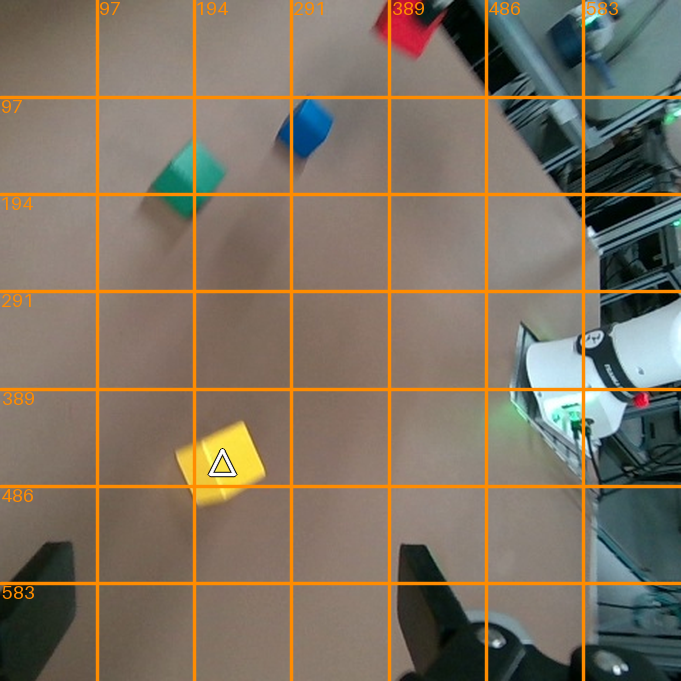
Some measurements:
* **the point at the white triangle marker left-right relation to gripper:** left
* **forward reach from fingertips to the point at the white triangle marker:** 30 centimeters
